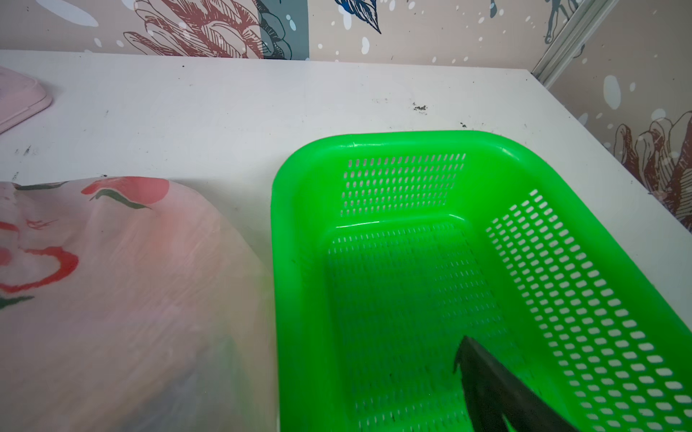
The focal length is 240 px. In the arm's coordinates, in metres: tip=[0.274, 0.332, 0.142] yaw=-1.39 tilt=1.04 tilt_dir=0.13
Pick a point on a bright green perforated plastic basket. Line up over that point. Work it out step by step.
Bright green perforated plastic basket: pixel (436, 239)
Where the gripper would land: (331, 366)
Offset right in the picture ≈ 0.124 m
Offset up in the picture ≈ 0.123 m
Picture right, in the arm's axes = (cos(yaw), sin(yaw)) = (cos(-1.39), sin(-1.39)) = (0.180, -0.984)
Picture up, in the arm's axes = (-sin(yaw), cos(yaw)) = (0.984, 0.180)
Move = offset right × picture right + offset up × picture up = 0.124 × (0.180, -0.984) + 0.123 × (0.984, 0.180) = (0.143, -0.100) m
Goal = tip + move = (0.274, 0.332) + (0.143, -0.100) = (0.417, 0.232) m
Distance to move = √(0.143² + (-0.100)²) = 0.174 m
Lined up before moving (within 0.02 m)? 0.174 ≥ 0.02, so no
